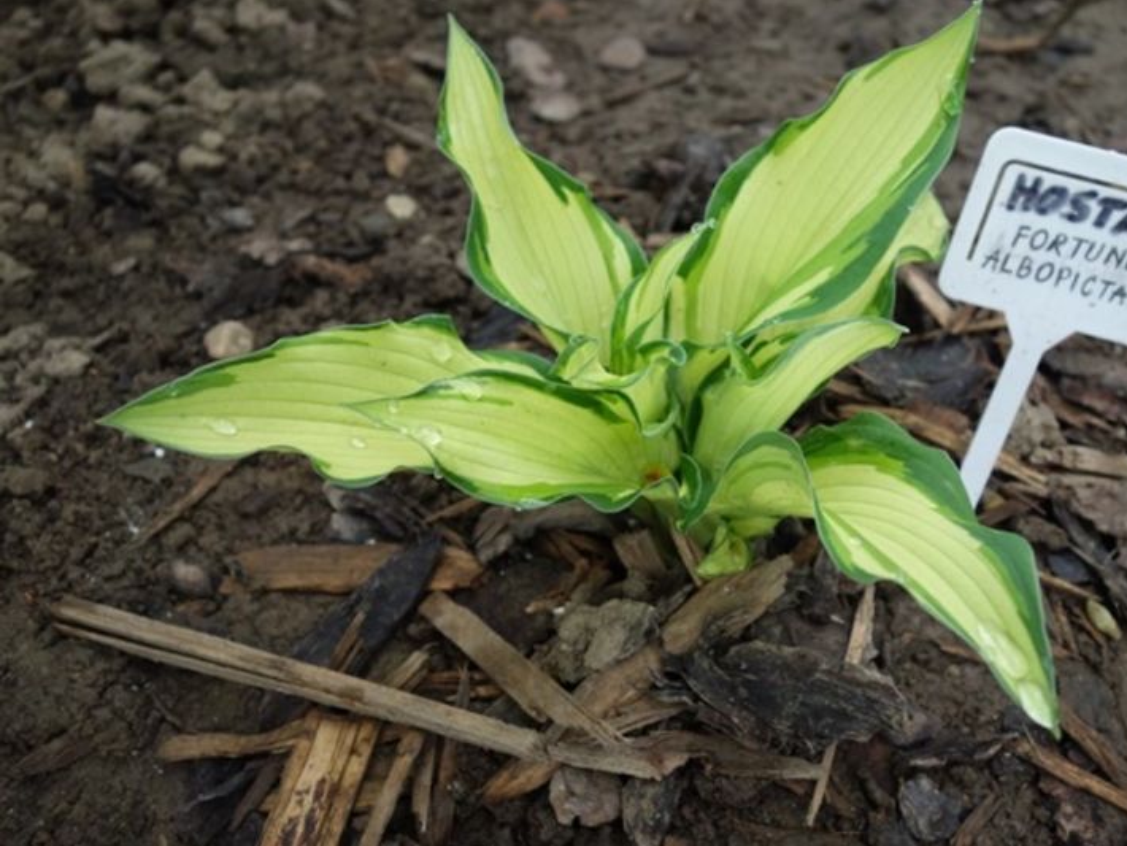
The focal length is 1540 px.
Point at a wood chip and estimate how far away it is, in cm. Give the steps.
Pixel: (646, 664)
Opposite edges: (481, 797), (789, 556)
Size in the image = √((789 - 481)² + (797 - 556)²) = 391 px
Real size ≈ 9.5 cm
Depth = focal length · real size / size in the image = 1540 · 9.5 / 391 = 37.4 cm
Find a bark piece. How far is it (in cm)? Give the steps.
Pixel: (337, 567)
Opposite edges: (219, 586), (480, 567)
Size in the image = √((480 - 219)² + (586 - 567)²) = 262 px
Real size ≈ 6.9 cm
Depth = focal length · real size / size in the image = 1540 · 6.9 / 262 = 40.6 cm
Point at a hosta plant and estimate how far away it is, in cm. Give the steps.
Pixel: (669, 356)
Opposite edges: (121, 411), (1026, 546)
Size in the image = √((1026 - 121)² + (546 - 411)²) = 915 px
Real size ≈ 20.9 cm
Depth = focal length · real size / size in the image = 1540 · 20.9 / 915 = 35.2 cm
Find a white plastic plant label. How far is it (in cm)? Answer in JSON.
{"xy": [1069, 254], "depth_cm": 35.5}
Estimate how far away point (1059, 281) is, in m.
0.359
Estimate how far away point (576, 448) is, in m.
0.352
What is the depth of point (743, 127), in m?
0.540
